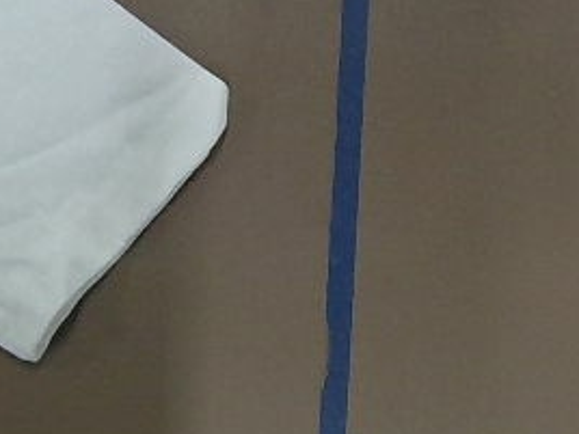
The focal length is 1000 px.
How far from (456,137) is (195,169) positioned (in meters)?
0.097

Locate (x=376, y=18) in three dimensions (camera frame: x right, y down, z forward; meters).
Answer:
(0.032, -0.074, 0.371)

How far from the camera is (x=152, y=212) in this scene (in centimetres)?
36.8

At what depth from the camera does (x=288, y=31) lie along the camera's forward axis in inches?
14.62

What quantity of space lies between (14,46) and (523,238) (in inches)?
7.95

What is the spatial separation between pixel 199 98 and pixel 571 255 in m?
0.148

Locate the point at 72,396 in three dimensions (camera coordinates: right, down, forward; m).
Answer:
(-0.080, 0.066, 0.368)

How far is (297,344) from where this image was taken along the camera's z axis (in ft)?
1.205

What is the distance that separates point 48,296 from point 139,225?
0.139 feet

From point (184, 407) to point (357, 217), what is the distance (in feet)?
0.311

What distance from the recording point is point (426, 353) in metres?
0.367

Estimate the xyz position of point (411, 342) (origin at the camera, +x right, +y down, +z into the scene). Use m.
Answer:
(0.045, 0.046, 0.367)

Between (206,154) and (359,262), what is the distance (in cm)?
6.9

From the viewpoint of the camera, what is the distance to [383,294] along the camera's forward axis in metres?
0.368

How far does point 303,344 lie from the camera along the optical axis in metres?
0.367

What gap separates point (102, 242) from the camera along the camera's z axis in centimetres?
36.8

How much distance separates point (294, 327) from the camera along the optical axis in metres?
0.368

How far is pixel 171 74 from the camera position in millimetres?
370
